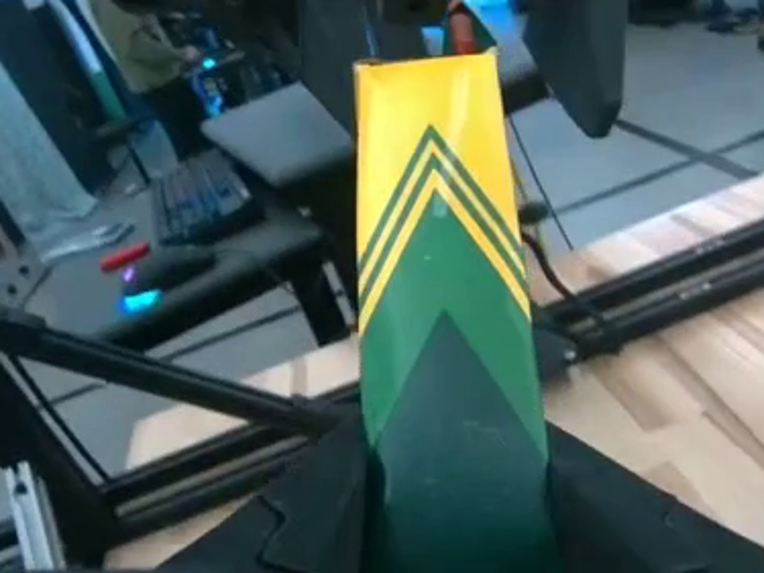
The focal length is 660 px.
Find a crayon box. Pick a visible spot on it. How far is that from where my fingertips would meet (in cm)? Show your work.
Where the fingertips would meet: at (458, 441), depth ≈ 10.9 cm
Crayon box: at (443, 306), depth ≈ 9.7 cm
Forward = object depth - fingertip depth = 9.7 - 10.9 = -1.2 cm
Right of the fingertips ≈ -0.3 cm
Down from the fingertips ≈ -2.2 cm
Distance = √(forward² + right² + down²) = √((-1.2)² + (-0.3)² + (-2.2)²) = 2.5 cm
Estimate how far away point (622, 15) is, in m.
0.153
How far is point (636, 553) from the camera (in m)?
0.065
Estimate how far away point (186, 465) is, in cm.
57.6
